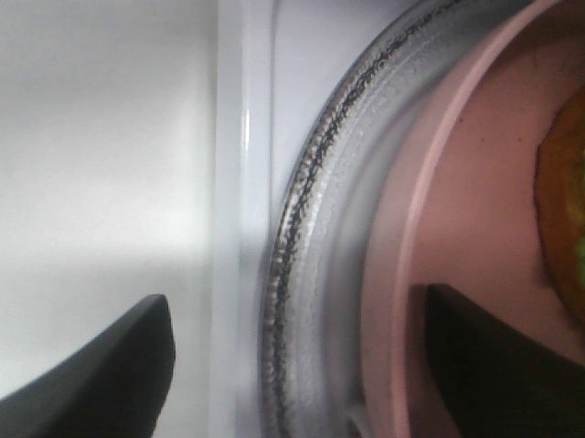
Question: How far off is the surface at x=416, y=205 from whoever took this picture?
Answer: I'd say 9.4 centimeters.

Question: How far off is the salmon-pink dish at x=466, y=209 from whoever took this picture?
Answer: I'd say 13.7 centimeters.

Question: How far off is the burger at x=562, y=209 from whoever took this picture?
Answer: I'd say 13.2 centimeters.

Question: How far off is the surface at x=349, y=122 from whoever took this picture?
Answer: I'd say 12.5 centimeters.

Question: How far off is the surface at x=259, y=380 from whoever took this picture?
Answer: I'd say 11.9 centimeters.

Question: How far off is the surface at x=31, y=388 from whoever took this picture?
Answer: I'd say 7.6 centimeters.

